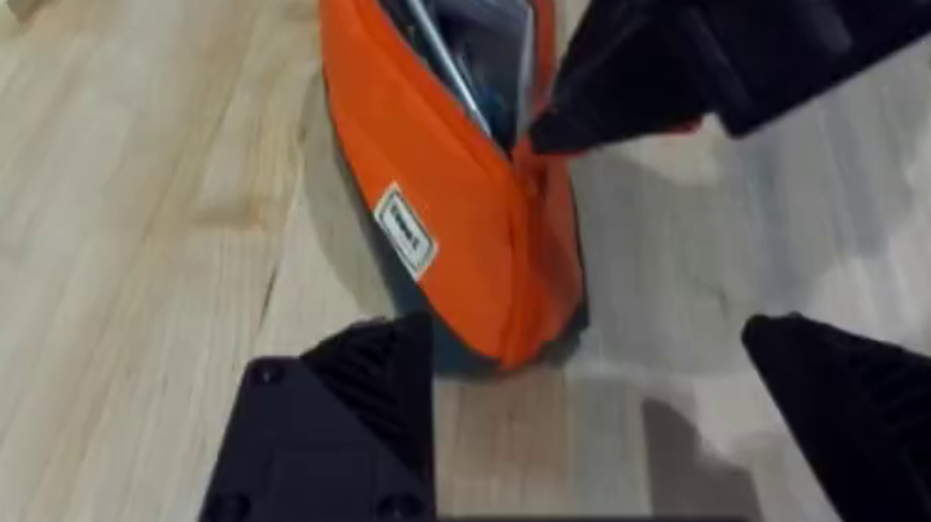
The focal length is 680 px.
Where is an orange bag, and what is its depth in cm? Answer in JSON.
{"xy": [472, 208], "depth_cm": 24.2}
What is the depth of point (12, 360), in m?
0.29
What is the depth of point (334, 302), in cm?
31.2
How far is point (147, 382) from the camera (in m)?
0.29
